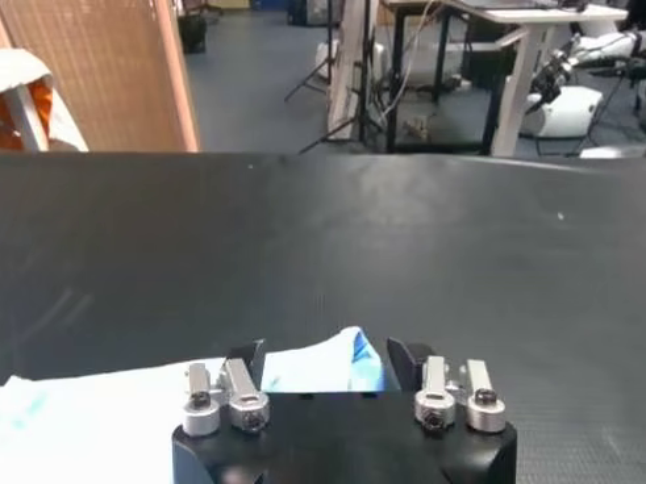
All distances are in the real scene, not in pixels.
The distance from the spot at pixel (196, 254) to the spot at pixel (555, 151) is 2.51 m.
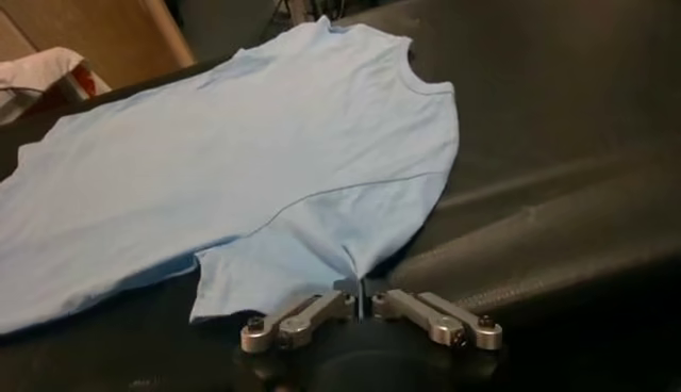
The distance from the spot at pixel (380, 189) to the spot at pixel (211, 43) is 3.85 m.
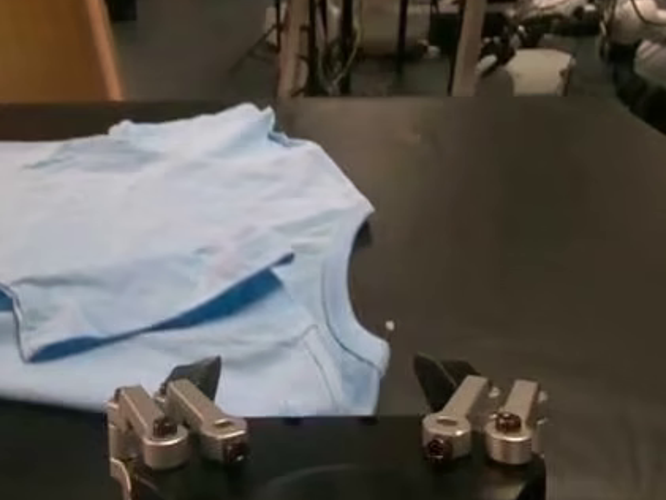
The distance from the spot at pixel (663, 489) to the spot at pixel (76, 418) is 0.27 m.
